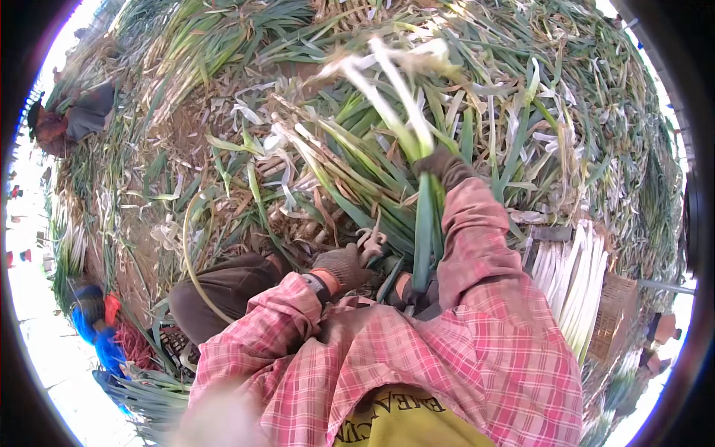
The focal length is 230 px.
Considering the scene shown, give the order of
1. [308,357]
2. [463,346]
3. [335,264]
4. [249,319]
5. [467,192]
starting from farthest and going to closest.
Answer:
[335,264], [467,192], [249,319], [308,357], [463,346]

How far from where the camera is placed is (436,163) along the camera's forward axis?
431mm

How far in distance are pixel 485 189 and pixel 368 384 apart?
346mm

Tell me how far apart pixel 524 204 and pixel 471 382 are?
2.473 feet

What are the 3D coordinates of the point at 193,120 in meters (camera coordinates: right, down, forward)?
(-0.747, -0.475, 0.791)

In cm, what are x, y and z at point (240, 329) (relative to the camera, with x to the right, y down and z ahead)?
(-17.0, 16.2, 28.6)

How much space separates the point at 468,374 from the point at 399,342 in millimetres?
102

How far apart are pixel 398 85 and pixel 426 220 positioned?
0.323 m

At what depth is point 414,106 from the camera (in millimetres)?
460

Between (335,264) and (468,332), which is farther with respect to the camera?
(335,264)

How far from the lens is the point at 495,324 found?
19.9 centimetres

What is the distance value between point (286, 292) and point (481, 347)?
0.291m

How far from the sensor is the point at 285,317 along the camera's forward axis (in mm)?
312

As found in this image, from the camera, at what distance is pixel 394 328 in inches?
11.30

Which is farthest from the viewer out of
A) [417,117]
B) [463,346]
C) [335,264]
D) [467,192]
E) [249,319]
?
[417,117]

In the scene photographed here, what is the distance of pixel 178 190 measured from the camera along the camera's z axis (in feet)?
2.527

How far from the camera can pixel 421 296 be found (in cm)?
52.8

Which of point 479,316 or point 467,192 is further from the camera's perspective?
point 467,192

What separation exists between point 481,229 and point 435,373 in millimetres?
224

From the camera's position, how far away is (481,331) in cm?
21.6

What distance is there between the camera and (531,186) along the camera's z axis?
0.583m

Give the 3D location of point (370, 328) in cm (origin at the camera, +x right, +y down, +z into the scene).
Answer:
(2.3, 14.8, 29.4)

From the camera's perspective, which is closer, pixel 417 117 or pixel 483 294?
pixel 483 294
